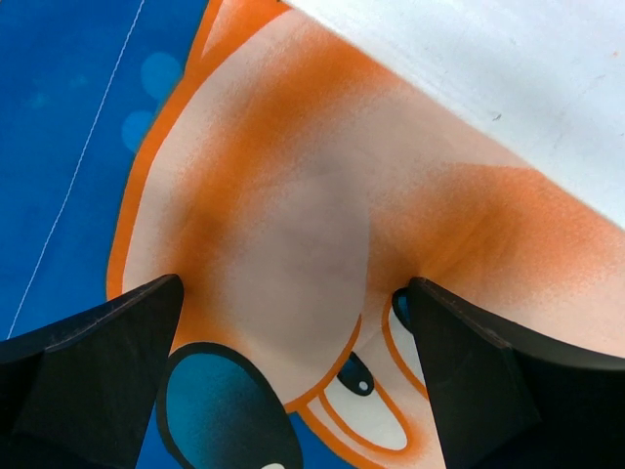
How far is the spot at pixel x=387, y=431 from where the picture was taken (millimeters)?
About 166 millimeters

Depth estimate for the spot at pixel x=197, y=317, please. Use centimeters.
About 16 centimeters

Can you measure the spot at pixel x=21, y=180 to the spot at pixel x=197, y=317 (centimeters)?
About 9 centimeters

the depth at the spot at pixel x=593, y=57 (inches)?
About 5 inches

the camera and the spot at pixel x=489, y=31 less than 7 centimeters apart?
No

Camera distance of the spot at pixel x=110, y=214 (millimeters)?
About 147 millimeters

